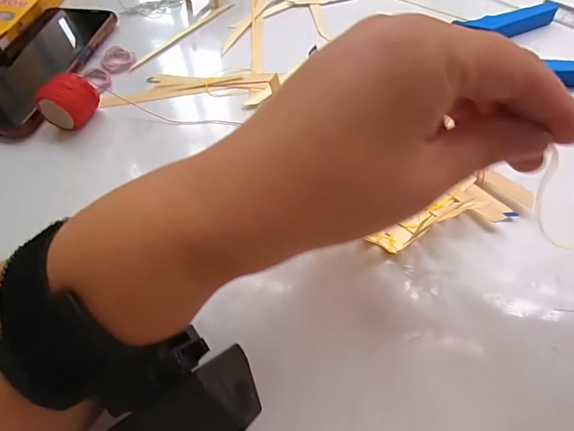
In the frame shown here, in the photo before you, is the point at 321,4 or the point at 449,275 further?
the point at 321,4

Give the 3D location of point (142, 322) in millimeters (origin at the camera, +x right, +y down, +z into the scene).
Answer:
(-48, 36, 133)

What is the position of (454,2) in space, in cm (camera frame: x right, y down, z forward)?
(16.4, -20.8, 38.8)

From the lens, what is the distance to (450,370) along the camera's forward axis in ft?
0.666

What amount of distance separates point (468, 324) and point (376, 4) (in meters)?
0.321

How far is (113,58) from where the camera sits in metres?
0.358

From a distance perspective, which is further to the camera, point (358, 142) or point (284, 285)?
point (284, 285)

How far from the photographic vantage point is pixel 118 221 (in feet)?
0.436

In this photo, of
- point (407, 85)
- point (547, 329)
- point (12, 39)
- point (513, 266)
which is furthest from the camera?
point (12, 39)

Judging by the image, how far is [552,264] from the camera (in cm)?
23.5

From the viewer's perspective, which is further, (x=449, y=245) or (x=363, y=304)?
(x=449, y=245)

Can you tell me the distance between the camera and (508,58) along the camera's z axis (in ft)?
0.399

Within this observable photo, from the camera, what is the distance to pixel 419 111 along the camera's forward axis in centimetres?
11.7

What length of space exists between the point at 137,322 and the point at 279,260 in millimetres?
51

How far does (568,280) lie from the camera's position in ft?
0.755

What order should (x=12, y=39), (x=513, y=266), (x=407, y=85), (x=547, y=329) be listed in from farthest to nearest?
(x=12, y=39) → (x=513, y=266) → (x=547, y=329) → (x=407, y=85)

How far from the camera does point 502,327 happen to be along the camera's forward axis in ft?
0.708

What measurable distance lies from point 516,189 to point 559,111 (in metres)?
0.136

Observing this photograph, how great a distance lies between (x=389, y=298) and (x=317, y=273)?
0.043 m

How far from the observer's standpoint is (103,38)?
14.57 inches

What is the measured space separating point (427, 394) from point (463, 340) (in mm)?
36

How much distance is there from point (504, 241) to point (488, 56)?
16.1cm

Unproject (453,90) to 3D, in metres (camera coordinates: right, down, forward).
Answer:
(0.050, -0.037, 0.118)
